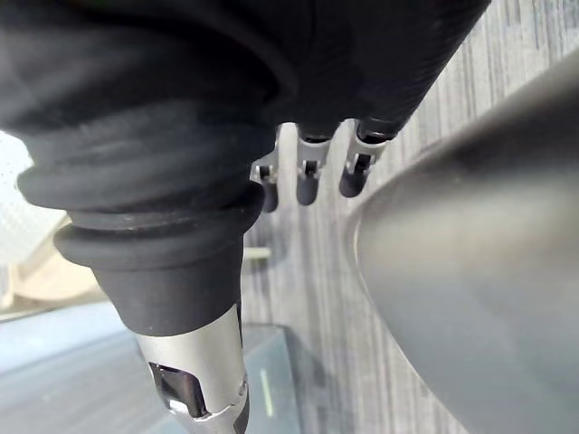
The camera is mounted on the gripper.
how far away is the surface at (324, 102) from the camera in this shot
7.9 centimeters.
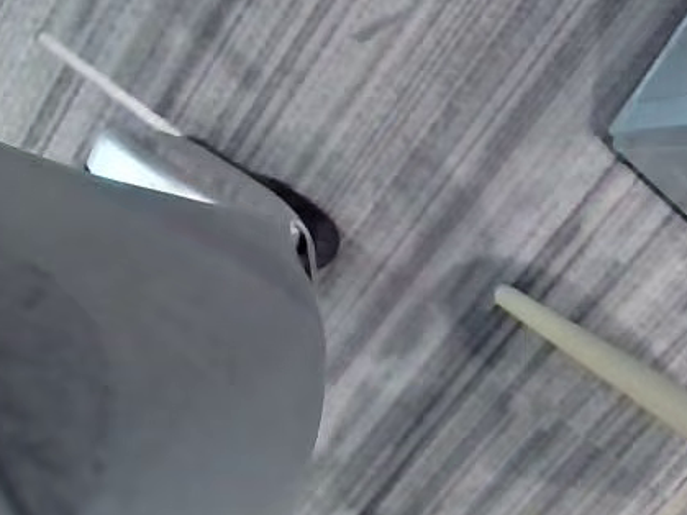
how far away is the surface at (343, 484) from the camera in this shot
63.4 centimeters.
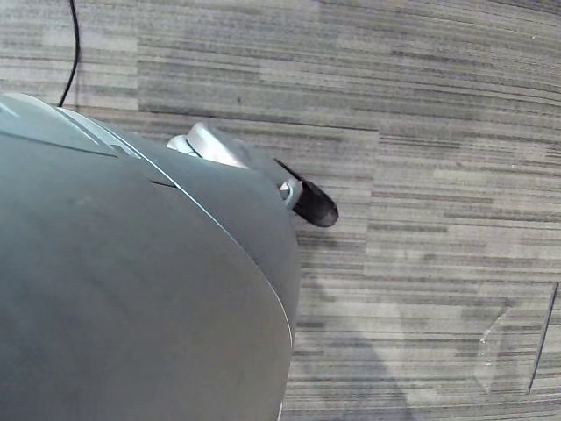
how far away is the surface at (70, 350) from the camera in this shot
7.4 centimeters.
